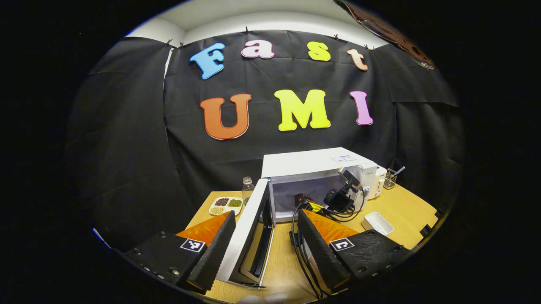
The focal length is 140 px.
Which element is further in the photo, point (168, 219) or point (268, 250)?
point (168, 219)

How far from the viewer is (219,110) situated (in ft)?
2.252

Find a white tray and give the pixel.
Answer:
(378, 222)

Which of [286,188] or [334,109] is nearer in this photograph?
[286,188]

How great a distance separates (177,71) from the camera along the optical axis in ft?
1.891

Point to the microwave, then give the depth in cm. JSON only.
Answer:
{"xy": [312, 169], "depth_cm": 37.5}

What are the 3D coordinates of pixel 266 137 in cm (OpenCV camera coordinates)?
(-2.3, -11.0, 74.1)

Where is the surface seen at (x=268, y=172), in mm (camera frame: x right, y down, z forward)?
(-5, 60, 386)

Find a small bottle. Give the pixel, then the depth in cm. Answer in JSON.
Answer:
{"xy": [248, 185], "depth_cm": 43.2}

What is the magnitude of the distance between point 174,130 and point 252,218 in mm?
750

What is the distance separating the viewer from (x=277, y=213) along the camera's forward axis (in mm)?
464

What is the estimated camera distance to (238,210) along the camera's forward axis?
523 mm

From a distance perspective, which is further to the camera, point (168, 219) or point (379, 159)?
point (379, 159)

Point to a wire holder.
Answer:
(391,179)

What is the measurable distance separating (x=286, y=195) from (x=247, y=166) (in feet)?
0.958

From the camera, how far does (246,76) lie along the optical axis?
670mm

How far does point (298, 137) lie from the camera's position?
76.1 centimetres

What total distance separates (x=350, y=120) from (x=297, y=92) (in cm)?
40.6

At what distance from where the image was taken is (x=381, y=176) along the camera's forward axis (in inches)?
16.73

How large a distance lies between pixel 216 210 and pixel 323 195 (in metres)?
0.473

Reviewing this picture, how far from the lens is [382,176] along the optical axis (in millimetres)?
425

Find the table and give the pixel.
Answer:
(405, 211)
